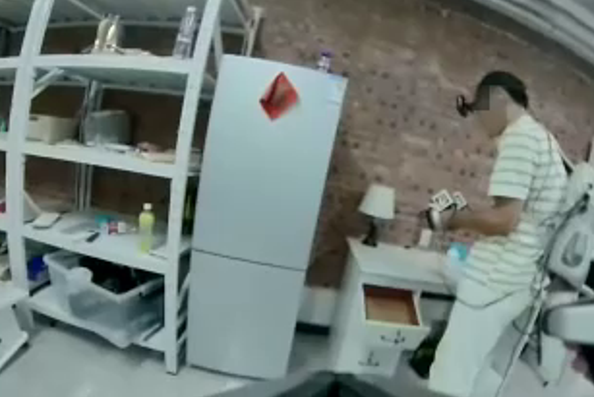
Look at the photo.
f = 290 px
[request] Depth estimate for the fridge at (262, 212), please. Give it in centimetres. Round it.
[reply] Approx. 123 centimetres
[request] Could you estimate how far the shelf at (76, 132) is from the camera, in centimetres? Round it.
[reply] Approx. 152 centimetres
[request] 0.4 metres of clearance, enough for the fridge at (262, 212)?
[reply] No
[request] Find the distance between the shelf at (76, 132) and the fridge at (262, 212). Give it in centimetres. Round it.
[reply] Approx. 153 centimetres
